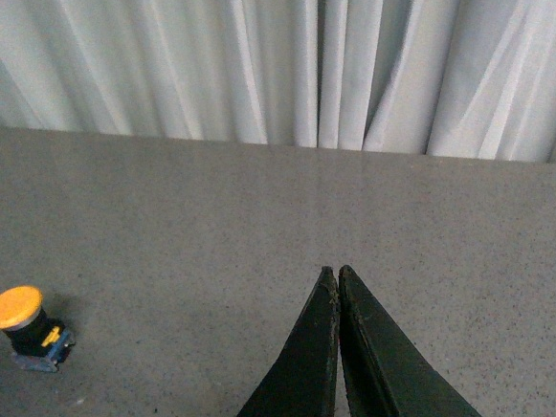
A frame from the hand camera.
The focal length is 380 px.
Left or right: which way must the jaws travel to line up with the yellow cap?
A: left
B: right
A
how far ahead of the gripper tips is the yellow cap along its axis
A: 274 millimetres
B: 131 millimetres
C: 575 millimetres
B
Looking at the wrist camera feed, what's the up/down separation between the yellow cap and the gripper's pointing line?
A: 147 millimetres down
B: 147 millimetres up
A
